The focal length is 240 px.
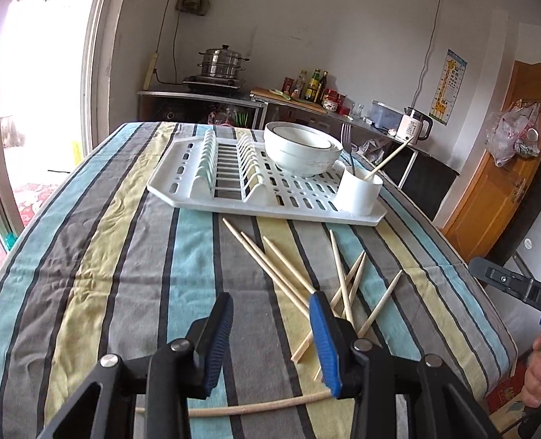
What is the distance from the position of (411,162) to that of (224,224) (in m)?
1.520

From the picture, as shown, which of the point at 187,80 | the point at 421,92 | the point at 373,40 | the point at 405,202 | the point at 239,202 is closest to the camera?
the point at 239,202

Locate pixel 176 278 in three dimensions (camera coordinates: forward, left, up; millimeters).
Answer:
(220, 91, -56)

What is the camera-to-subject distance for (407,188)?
1.788 meters

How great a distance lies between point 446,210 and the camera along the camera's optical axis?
186.1 cm

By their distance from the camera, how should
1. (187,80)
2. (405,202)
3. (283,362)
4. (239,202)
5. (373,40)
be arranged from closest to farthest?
(283,362) < (239,202) < (405,202) < (187,80) < (373,40)

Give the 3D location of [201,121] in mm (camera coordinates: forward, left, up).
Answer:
(1383, 423, 614)

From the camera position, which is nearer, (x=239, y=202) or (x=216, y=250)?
(x=216, y=250)

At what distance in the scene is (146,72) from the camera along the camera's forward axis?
1.080 meters

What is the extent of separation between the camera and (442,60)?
1.295m

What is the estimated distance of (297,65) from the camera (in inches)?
57.93

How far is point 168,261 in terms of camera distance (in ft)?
0.768

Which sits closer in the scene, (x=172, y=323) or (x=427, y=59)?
(x=172, y=323)

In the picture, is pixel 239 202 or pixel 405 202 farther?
pixel 405 202

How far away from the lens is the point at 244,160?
0.441 meters

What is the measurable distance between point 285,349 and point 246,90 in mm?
1722

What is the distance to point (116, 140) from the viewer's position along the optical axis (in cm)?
46.5

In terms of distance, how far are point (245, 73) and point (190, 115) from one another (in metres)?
0.522

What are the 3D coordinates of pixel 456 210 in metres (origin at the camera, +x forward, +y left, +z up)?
(1.802, -1.736, 0.112)

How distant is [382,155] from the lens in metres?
1.660

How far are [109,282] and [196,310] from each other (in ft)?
0.301

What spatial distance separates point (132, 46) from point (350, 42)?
4.614 feet

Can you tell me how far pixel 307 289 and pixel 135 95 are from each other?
1.395 m
